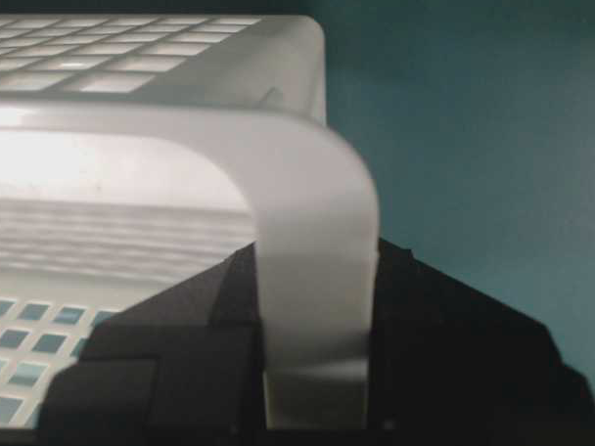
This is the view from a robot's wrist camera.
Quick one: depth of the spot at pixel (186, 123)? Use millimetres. Looks like 88 mm.
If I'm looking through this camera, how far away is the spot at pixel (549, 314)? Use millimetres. Its depth is about 237 mm.
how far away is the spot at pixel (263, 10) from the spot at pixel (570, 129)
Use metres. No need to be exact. 0.10 m or so.
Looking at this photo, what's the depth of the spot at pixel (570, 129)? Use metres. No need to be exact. It's roughly 0.20 m from the lens.
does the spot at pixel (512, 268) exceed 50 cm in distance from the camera No.
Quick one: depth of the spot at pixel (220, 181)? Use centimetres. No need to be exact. Estimated at 23 cm.
